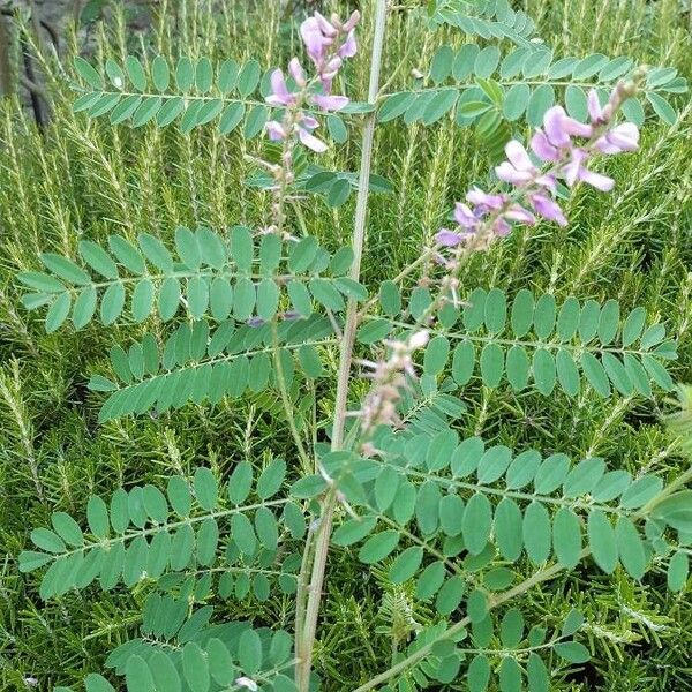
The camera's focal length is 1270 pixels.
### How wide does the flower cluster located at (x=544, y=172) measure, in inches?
It's about 1.3in across.

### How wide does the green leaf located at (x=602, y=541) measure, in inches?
It's about 0.4in across.

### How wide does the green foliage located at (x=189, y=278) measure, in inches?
It's about 1.4in across.

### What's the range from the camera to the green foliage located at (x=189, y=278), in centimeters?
The green foliage located at (x=189, y=278) sits about 51.5cm away.

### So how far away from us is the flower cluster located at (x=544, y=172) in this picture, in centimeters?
Its depth is about 46.4cm.

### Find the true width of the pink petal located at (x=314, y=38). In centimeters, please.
Around 0.8cm, I'd say.

